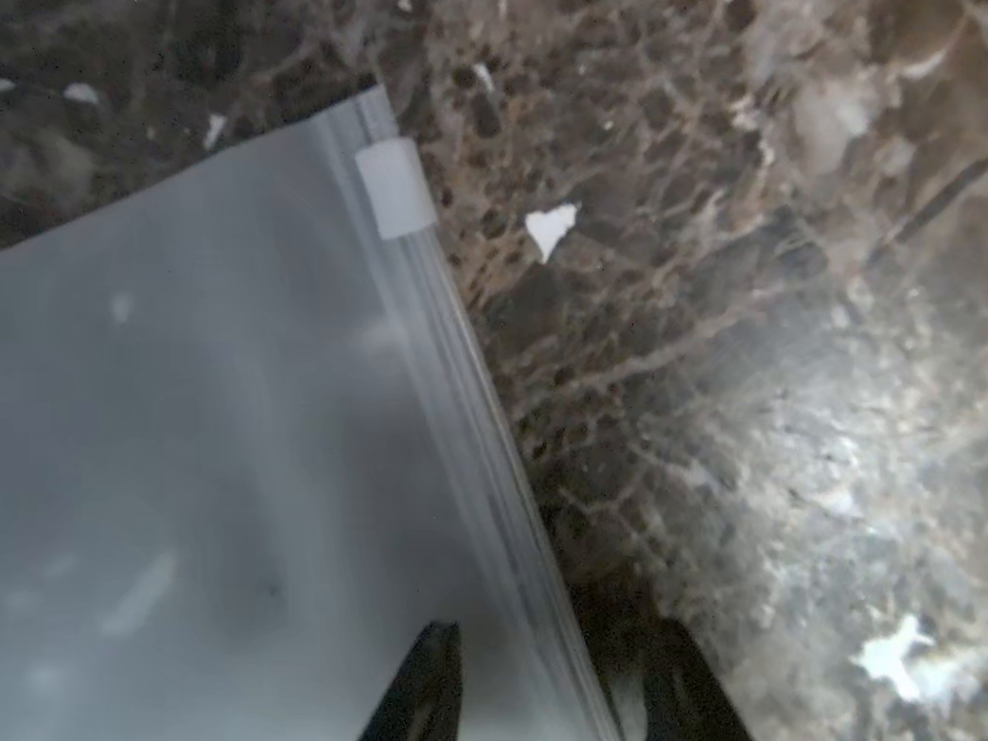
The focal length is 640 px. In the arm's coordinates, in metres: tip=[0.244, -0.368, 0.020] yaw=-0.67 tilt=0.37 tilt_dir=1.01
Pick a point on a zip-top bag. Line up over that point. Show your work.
Zip-top bag: pixel (44, 523)
Going straight down, the gripper lands at: (544, 627)
Gap right in the picture ≈ -0.081 m
Gap up in the picture ≈ 0.014 m
Picture right, in the arm's axes = (cos(yaw), sin(yaw)) = (cos(-0.67), sin(-0.67)) = (0.784, -0.621)
Picture up, in the arm's axes = (-sin(yaw), cos(yaw)) = (0.621, 0.784)
Move = gap right × picture right + gap up × picture up = -0.081 × (0.784, -0.621) + 0.014 × (0.621, 0.784) = (-0.055, 0.061) m
New position = tip + move = (0.244, -0.368) + (-0.055, 0.061) = (0.189, -0.307) m
Length of the move = √((-0.055)² + 0.061²) = 0.082 m
Lined up already (within 0.02 m)? 0.082 ≥ 0.02, so no
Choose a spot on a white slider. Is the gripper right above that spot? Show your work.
White slider: pixel (394, 191)
Going straight down, the gripper lands at: (544, 627)
Gap right in the picture ≈ -0.022 m
Gap up in the picture ≈ 0.063 m
Picture right, in the arm's axes = (cos(yaw), sin(yaw)) = (cos(-0.67), sin(-0.67)) = (0.784, -0.621)
Picture up, in the arm's axes = (-sin(yaw), cos(yaw)) = (0.621, 0.784)
Move = gap right × picture right + gap up × picture up = -0.022 × (0.784, -0.621) + 0.063 × (0.621, 0.784) = (0.022, 0.063) m
New position = tip + move = (0.244, -0.368) + (0.022, 0.063) = (0.266, -0.305) m
Length of the move = √(0.022² + 0.063²) = 0.067 m
Lined up (within 0.02 m)? 0.067 ≥ 0.02, so no
